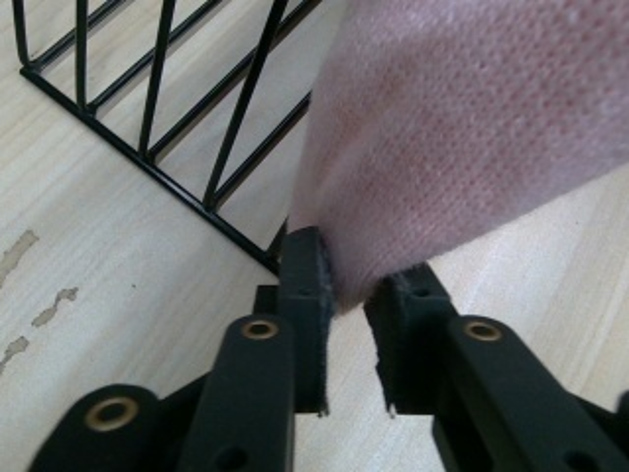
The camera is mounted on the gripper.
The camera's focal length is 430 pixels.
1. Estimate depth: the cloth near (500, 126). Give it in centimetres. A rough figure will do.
6
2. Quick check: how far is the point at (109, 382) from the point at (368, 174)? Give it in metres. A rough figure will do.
0.13
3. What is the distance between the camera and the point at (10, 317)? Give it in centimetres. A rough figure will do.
15
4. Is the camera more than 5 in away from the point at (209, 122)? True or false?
true
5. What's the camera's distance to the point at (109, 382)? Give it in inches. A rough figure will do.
6
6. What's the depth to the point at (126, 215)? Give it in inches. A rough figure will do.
7
